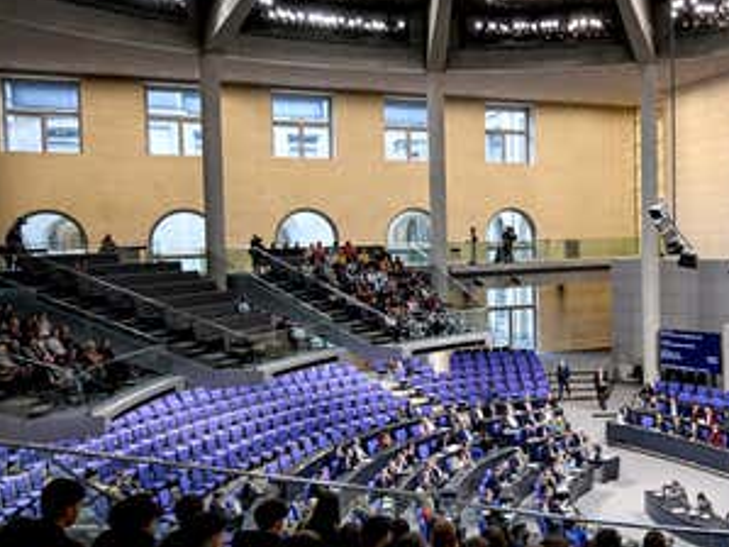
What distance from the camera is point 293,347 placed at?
74.4ft

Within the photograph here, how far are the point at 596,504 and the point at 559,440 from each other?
216 cm

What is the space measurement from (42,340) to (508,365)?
1249cm

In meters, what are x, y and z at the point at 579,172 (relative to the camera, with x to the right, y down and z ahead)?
(8.63, -4.10, 36.18)

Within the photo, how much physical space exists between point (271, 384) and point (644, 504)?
8.47 m

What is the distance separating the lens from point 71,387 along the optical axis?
50.5 feet

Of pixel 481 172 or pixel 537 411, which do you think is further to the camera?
pixel 481 172

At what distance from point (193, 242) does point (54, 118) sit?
556 centimetres

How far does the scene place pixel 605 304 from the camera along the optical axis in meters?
37.1

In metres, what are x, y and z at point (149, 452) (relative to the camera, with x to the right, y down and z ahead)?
(-3.24, 2.79, 14.92)

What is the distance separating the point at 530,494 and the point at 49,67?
19922mm

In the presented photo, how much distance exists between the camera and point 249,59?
1110 inches

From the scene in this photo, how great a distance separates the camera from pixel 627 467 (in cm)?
2090

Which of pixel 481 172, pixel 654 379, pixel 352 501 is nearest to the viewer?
pixel 352 501

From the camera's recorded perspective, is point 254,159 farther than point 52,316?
Yes

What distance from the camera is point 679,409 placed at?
22.4 metres

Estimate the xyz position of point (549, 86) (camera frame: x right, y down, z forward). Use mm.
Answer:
(6654, -6705, 32458)

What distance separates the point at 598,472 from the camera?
19610mm

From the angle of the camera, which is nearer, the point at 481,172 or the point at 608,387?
the point at 608,387

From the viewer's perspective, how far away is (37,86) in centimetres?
2994

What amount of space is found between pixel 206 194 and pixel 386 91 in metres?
8.91

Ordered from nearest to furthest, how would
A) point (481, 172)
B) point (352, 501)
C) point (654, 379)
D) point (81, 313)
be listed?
point (352, 501), point (81, 313), point (654, 379), point (481, 172)

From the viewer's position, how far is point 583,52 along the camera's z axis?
28.4 meters
